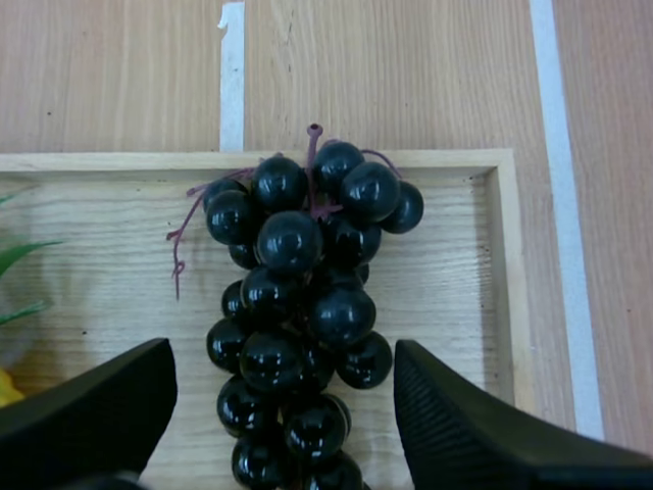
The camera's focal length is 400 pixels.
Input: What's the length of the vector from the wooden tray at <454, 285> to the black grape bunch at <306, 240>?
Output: The distance is about 0.087 m.
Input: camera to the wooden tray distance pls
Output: Its depth is about 0.180 m.
